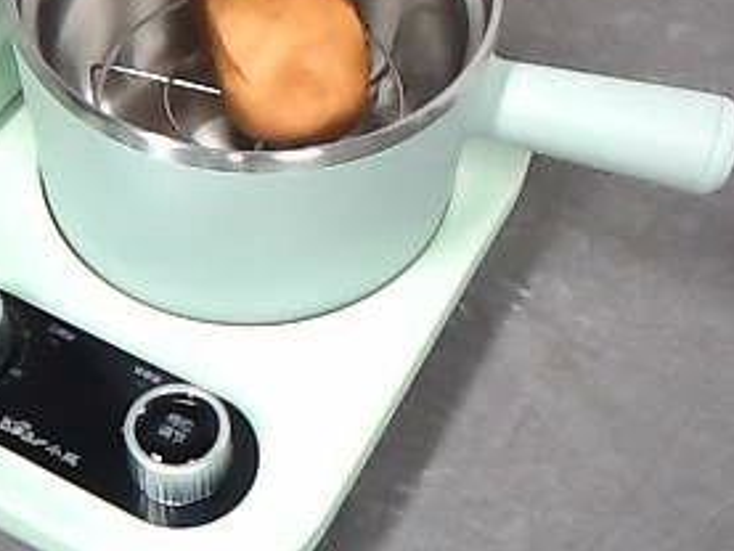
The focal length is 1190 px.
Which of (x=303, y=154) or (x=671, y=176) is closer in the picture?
(x=303, y=154)

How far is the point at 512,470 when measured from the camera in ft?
1.47

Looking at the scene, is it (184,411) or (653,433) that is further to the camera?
(653,433)

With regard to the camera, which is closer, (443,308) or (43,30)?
(43,30)

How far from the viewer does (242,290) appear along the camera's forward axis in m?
0.39

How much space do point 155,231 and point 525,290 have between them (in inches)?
7.18

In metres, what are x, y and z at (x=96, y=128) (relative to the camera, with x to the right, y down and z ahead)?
(-0.079, -0.043, 0.348)

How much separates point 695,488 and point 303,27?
0.22 m

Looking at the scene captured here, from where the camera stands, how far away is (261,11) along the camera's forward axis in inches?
14.90

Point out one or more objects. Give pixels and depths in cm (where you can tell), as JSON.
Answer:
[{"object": "orange-brown potato", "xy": [276, 17], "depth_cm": 37.8}, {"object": "steamer", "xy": [261, 147]}]

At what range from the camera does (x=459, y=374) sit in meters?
0.47

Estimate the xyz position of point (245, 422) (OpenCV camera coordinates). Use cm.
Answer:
(-3.9, 4.8, 38.3)

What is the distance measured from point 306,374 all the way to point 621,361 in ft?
0.48

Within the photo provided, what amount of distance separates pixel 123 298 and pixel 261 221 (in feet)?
0.24

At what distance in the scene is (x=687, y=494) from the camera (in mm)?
449

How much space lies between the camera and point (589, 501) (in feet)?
1.45

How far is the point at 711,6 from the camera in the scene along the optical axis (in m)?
0.61

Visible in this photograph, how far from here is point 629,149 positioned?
15.56 inches
